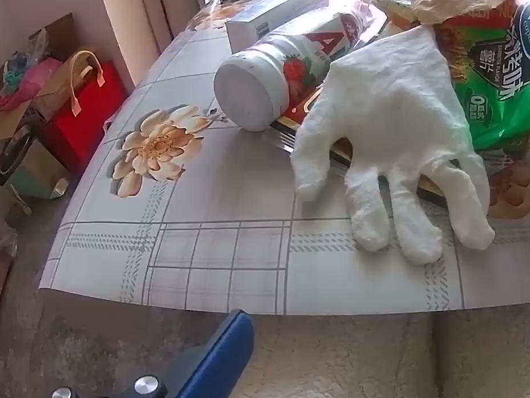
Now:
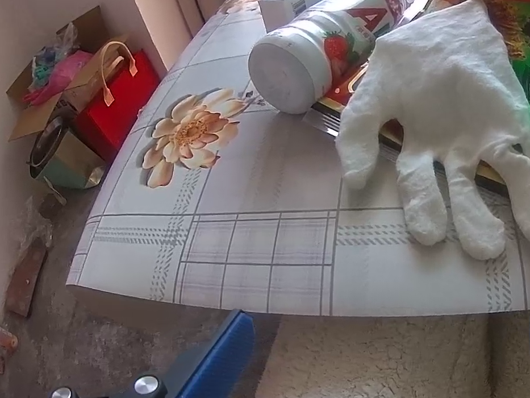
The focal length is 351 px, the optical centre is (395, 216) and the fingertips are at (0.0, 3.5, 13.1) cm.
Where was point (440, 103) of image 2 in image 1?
[385, 123]
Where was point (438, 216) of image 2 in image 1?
[381, 226]
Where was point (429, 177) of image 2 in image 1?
[373, 190]
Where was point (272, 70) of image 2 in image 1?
[235, 90]
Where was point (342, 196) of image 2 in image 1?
[296, 207]
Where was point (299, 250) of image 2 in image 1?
[256, 256]
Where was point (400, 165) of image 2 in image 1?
[348, 180]
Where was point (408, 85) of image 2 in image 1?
[357, 107]
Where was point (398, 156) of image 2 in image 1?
[347, 171]
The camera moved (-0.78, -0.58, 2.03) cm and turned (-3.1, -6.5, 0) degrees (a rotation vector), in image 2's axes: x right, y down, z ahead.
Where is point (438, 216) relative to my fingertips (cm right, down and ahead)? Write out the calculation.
Same point in image 1: (381, 226)
Lens distortion: small
Without the rotation = (381, 226) rotated by (3.1, 6.5, 0) degrees = (421, 207)
Shift in x = 421 - 438 = -17 px
Pixels from centre = 421 - 395 = 26 px
Depth = (focal length * move right - pixels from centre * move ahead) / shift = (351 * (-0.78) - 26 * 2.03) / (-17) = (-273.78 - 52.78) / (-17) = -326.56 / (-17) = 19.2 cm
Right of the camera = (x - centre x) * depth / focal length = (438 - 395) * 19.2 / 351 = 2.4 cm
Down from the camera = (y - centre y) * depth / focal length = (216 - 216) * 19.2 / 351 = 0.0 cm
From the fingertips = (right, down, depth) - fingertips = (2.4, 0.0, 19.2) - (0.0, 3.5, 13.1) = (2.4, -3.5, 6.1) cm
Between the fingers? no
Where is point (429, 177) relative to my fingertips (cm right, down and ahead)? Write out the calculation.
Same point in image 1: (373, 190)
Lens distortion: small
Without the rotation = (373, 190) rotated by (3.1, 6.5, 0) degrees = (413, 171)
Shift in x = 413 - 429 = -16 px
Pixels from centre = 413 - 395 = 18 px
Depth = (focal length * move right - pixels from centre * move ahead) / shift = (351 * (-0.78) - 18 * 2.03) / (-16) = (-273.78 - 36.54) / (-16) = -310.32 / (-16) = 19.4 cm
Right of the camera = (x - centre x) * depth / focal length = (429 - 395) * 19.4 / 351 = 1.9 cm
Down from the camera = (y - centre y) * depth / focal length = (177 - 216) * 19.4 / 351 = -2.2 cm
From the fingertips = (right, down, depth) - fingertips = (1.9, -2.2, 19.4) - (0.0, 3.5, 13.1) = (1.9, -5.7, 6.3) cm
Between the fingers? no
